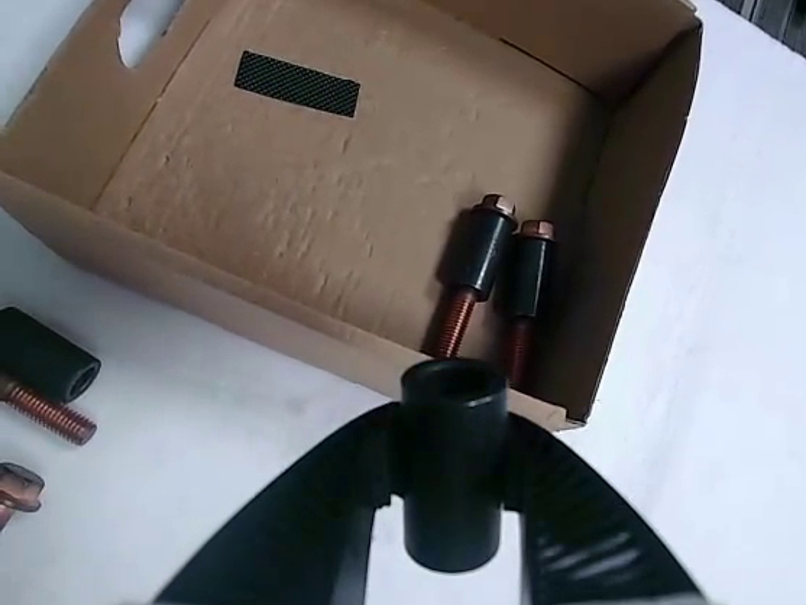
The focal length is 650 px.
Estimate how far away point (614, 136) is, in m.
0.307
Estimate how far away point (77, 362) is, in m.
0.220
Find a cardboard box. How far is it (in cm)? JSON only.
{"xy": [637, 206], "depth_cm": 25.3}
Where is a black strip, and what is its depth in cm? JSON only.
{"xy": [297, 86], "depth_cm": 27.8}
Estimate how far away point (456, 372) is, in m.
0.134
